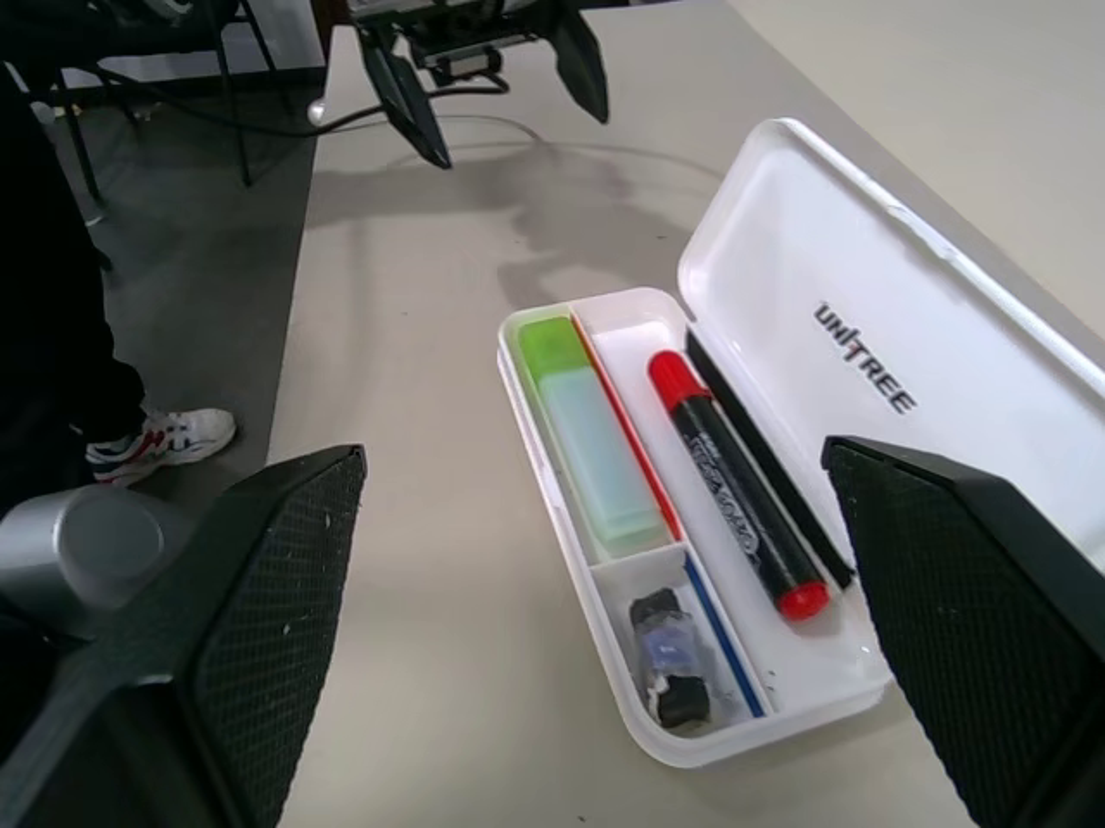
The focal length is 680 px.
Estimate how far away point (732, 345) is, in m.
0.281
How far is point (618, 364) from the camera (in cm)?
30.3
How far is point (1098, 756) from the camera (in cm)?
5.6
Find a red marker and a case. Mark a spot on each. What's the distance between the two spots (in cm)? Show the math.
Red marker: pixel (781, 561), depth ≈ 21.8 cm
Case: pixel (841, 319), depth ≈ 22.8 cm
Gap in the image plane ≈ 8.3 cm
Depth gap = 22.8 - 21.8 = 1.0 cm
Distance = √(gap in the image plane² + depth gap²) = √(8.3² + 1.0²) = 8.4 cm
